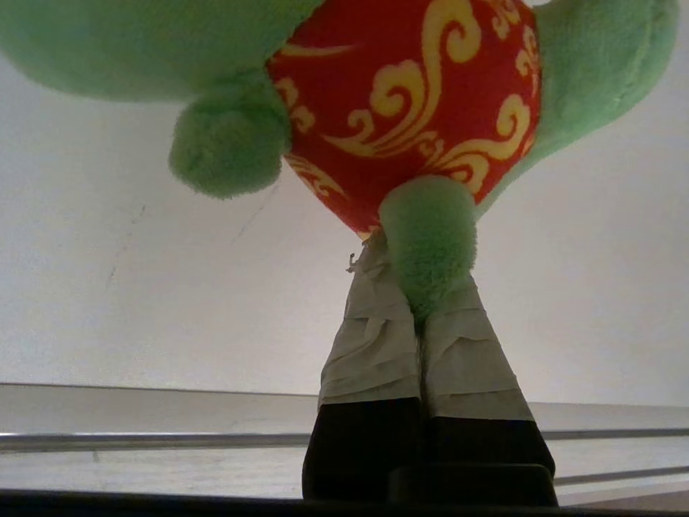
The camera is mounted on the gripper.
- I'd like to know which is nearer the camera: the spot at column 216, row 350 or the spot at column 613, row 194. Tell me briefly.
- Closer: the spot at column 216, row 350
- What's the z-distance of the spot at column 13, row 393 from the camera? A rough figure will do. Tell me briefly.
- It's 199 millimeters away.
- Which object lies further away from the lens, the spot at column 252, row 449 or the spot at column 30, row 100? Tell me briefly.
- The spot at column 252, row 449 is farther.
- Work out how far the spot at column 13, row 462 is from the camera's viewpoint. A rough figure will do. Tell me briefly.
- Around 206 millimeters.
- I'd like the distance from the camera to the spot at column 655, row 385. A rough figure will do. Tell me briefly.
- That's 402 millimeters.
- Give the 3D distance separating the spot at column 655, row 385 and the spot at column 216, row 350. A rough figure will do. Tell me briefly.
- My estimate is 390 millimeters.
